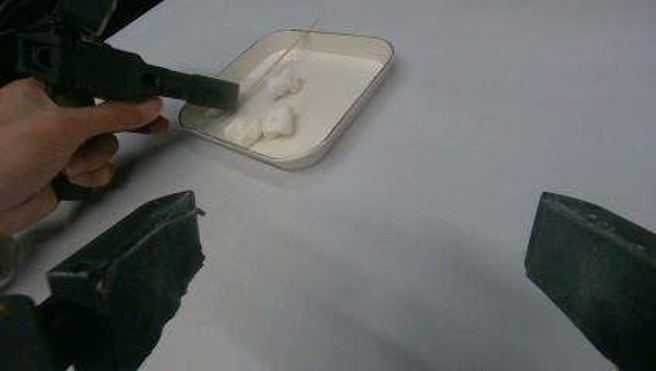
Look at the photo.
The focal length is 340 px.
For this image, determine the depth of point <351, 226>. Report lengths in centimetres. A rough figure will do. It's about 20 centimetres away.
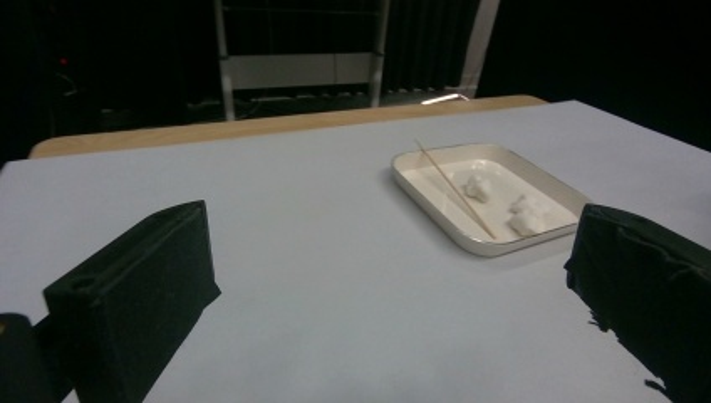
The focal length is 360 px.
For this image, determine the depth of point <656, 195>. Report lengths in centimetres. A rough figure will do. It's about 39 centimetres away.
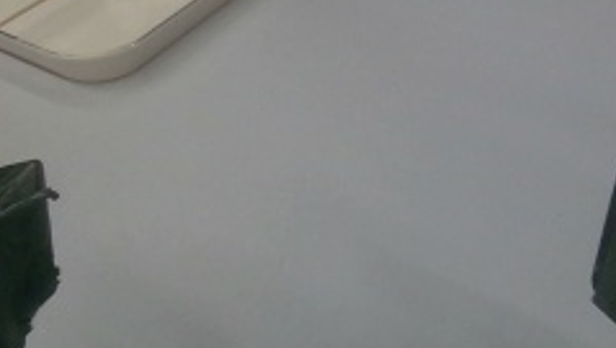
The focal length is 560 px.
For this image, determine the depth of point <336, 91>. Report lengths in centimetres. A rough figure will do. It's about 25 centimetres away.
